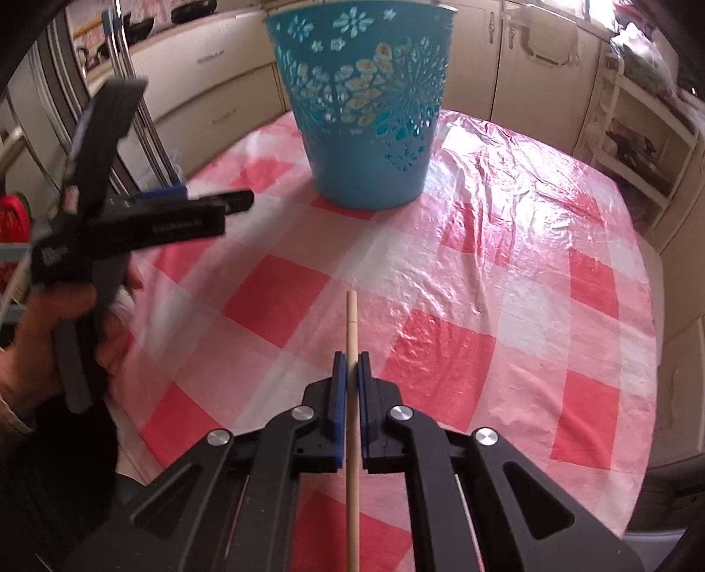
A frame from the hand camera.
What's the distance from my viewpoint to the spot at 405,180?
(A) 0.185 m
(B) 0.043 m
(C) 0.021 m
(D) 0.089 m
A
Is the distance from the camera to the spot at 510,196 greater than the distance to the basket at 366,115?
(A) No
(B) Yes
B
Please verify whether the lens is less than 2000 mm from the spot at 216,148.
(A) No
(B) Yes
B
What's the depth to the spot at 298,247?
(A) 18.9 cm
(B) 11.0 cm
A
